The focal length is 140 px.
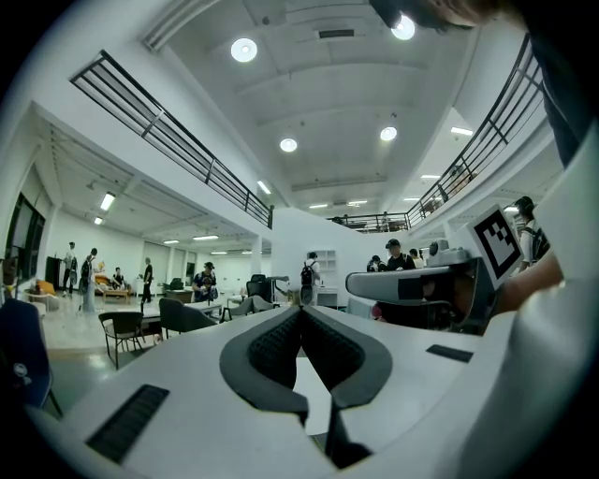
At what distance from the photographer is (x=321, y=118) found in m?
4.135

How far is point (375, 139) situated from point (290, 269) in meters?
6.243

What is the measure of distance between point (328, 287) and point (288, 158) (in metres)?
5.768

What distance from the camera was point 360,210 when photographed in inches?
382.24

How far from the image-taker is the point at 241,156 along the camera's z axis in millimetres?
4260

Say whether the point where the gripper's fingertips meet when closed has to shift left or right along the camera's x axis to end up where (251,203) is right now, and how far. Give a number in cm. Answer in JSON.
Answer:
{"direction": "left", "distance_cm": 167.5}

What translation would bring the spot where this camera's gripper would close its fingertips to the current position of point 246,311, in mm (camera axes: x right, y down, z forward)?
(-866, 1149, 1972)

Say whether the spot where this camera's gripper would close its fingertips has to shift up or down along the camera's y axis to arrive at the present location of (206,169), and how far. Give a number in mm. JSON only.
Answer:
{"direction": "up", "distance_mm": 1591}

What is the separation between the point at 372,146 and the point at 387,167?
1900 mm

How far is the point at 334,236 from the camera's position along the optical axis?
16.242 feet

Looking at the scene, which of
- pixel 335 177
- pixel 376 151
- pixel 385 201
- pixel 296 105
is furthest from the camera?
pixel 385 201

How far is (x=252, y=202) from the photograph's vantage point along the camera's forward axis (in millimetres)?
4915

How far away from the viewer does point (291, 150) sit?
14.842 ft

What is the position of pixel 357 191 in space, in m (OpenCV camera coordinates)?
(3.723, -2.986, 8.568)

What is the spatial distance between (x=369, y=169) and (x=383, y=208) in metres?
4.068

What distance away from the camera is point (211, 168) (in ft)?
9.374

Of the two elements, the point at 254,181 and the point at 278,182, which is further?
the point at 278,182

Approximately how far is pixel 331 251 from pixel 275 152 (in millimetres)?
4875

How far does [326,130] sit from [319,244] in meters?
4.379

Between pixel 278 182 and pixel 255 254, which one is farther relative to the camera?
pixel 278 182

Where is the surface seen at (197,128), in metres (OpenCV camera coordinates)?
(-2.401, -2.560, 2.406)

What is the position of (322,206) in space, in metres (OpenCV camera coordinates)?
(1.679, -2.277, 10.135)

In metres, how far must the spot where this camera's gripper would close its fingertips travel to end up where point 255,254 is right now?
4.689

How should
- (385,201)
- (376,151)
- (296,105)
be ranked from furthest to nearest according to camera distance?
(385,201) → (376,151) → (296,105)

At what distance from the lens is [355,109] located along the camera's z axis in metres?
3.676

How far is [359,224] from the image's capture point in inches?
265.62

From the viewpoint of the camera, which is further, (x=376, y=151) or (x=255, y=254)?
(x=376, y=151)
